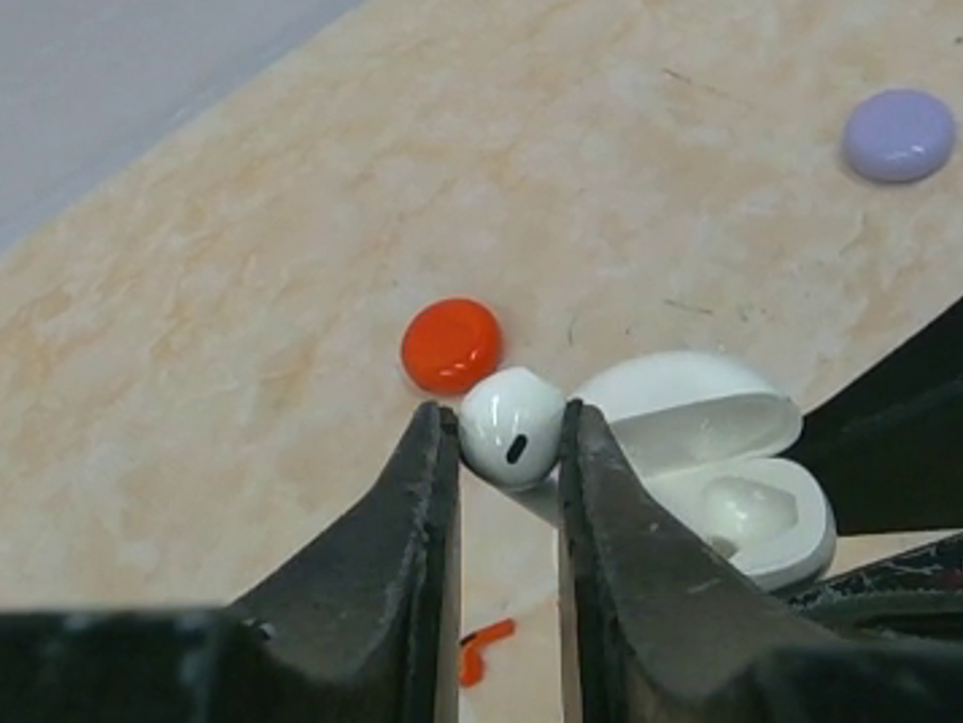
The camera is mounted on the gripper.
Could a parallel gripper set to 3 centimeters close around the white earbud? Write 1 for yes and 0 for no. 1
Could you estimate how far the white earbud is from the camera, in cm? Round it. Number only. 14
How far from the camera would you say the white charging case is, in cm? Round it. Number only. 18
